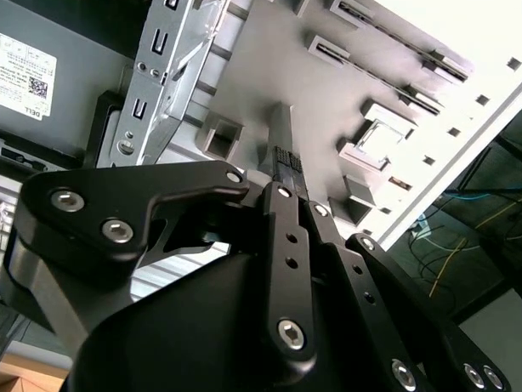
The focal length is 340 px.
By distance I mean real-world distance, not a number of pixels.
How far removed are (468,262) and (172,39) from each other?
5.855ft

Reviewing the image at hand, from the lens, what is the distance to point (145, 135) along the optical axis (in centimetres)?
19.2

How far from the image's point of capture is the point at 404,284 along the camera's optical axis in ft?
0.351

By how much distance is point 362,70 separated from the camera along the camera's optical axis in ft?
1.069

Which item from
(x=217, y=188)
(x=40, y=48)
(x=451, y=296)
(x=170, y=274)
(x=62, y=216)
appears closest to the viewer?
(x=62, y=216)

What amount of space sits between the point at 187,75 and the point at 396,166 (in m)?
0.249

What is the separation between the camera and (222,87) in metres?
0.343

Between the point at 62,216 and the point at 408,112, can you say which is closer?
the point at 62,216

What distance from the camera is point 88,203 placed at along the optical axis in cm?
7.5

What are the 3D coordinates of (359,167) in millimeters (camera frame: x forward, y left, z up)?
(386, -113, 32)

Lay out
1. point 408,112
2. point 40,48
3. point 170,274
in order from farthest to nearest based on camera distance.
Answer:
point 170,274 → point 408,112 → point 40,48

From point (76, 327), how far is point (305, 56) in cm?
31.4

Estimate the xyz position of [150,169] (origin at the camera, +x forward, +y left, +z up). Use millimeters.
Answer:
(99, 32, 8)

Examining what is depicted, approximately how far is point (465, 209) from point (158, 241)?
5.145ft

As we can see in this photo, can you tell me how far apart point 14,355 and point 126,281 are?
1196mm

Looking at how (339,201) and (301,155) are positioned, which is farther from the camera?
(339,201)

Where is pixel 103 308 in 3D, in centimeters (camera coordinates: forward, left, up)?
(6.7, 3.2, -2.3)

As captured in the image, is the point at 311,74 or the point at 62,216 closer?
the point at 62,216

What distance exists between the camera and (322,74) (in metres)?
0.331

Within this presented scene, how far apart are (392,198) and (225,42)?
0.265 meters

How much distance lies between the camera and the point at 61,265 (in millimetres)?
70

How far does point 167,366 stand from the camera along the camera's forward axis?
0.181 ft

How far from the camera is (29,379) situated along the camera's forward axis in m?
0.927
